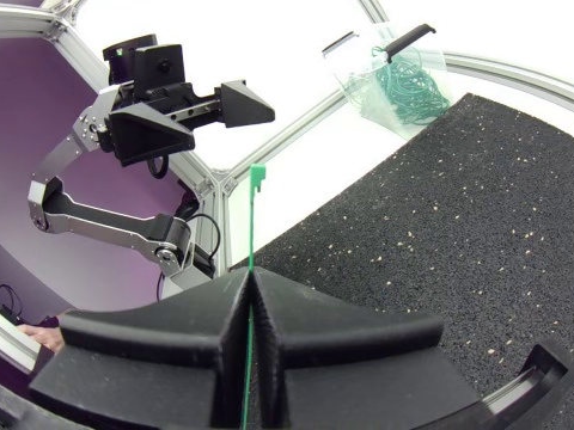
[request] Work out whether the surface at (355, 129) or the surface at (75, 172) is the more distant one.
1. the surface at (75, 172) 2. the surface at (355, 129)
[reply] 1.
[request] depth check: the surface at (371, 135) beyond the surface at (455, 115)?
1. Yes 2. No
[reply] 1.
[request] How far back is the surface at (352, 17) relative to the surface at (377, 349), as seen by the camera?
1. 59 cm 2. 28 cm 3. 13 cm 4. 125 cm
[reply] 1.
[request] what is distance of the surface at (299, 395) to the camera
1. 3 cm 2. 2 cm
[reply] 1.
